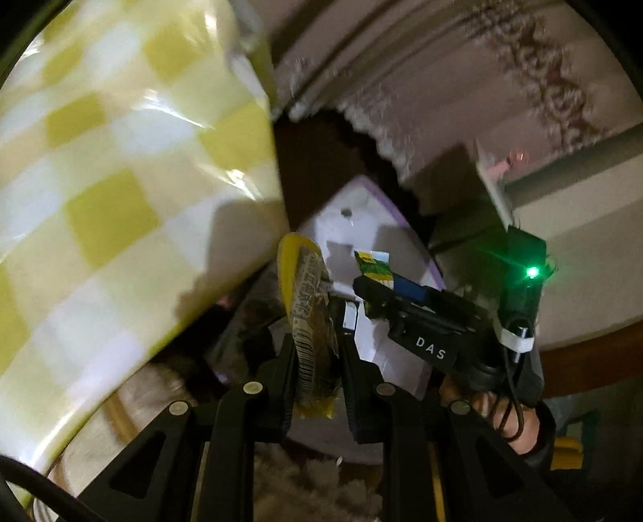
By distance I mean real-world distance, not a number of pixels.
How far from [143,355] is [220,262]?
7.7 cm

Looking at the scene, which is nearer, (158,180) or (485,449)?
(485,449)

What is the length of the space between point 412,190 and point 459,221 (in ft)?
1.261

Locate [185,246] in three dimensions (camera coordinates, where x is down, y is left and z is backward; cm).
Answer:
(-1.8, 8.1, -13.6)

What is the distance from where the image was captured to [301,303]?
0.335ft

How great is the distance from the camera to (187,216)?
0.461 feet

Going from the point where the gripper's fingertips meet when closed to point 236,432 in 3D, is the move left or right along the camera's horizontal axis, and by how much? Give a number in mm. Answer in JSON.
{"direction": "left", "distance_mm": 22}

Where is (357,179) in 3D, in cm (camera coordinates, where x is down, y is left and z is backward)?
(-13.6, -5.6, -32.6)

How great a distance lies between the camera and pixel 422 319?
0.158 metres

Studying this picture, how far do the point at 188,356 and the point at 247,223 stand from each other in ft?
0.323

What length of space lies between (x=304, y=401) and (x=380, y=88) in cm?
160.8

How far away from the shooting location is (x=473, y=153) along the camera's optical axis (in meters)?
1.114

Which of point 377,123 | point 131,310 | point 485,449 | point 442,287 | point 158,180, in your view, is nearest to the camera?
point 485,449

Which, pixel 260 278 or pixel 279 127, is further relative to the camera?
pixel 279 127

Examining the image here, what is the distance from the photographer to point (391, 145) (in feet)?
4.570

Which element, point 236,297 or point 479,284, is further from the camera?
point 479,284

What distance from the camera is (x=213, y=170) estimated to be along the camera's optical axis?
15.7cm

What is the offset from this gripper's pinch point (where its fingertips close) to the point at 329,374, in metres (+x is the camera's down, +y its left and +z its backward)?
(0.010, -0.006, 0.025)

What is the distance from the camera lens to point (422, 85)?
0.990 metres

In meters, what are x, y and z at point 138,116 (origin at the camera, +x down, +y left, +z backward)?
(-0.125, 0.139, -0.124)

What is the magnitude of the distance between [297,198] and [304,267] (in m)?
1.065

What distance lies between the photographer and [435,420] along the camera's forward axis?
0.064 metres

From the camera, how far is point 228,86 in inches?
5.62

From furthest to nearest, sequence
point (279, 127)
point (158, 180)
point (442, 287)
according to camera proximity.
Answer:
point (279, 127) > point (442, 287) > point (158, 180)

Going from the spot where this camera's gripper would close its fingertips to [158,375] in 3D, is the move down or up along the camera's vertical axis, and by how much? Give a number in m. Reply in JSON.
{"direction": "down", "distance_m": 0.024}

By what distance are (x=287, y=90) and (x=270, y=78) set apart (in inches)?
25.52

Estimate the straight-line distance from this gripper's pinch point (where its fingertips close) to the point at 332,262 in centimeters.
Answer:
26.8
